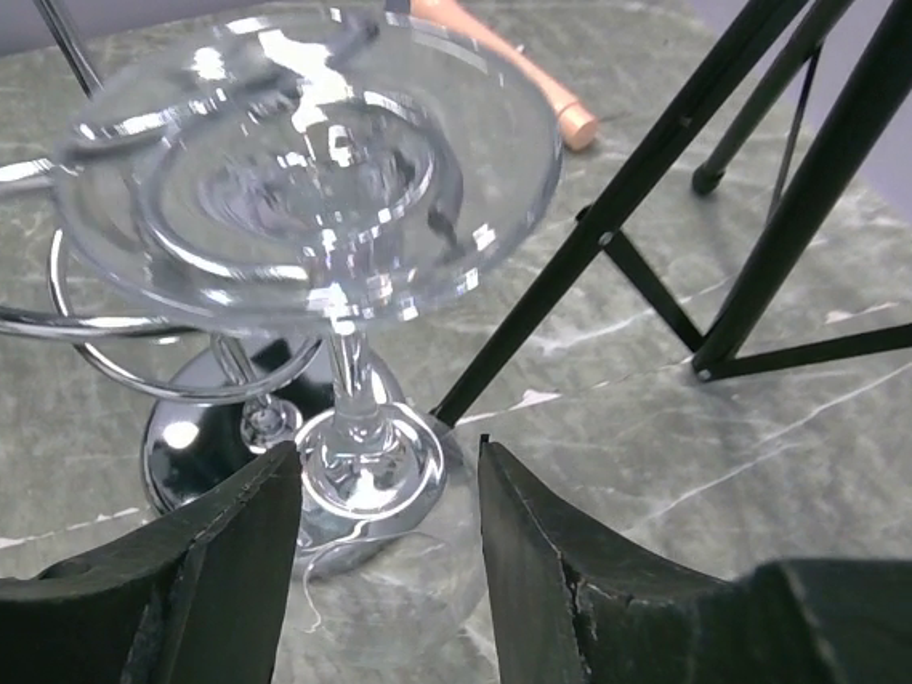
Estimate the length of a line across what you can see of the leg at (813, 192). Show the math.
True span ≈ 1.7 cm
Opposite edges: (793, 181), (833, 204)
Span in the image = sqrt((833 - 793)^2 + (204 - 181)^2) = 46 px
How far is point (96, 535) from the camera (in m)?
0.330
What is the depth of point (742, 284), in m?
0.291
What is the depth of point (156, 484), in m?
0.336
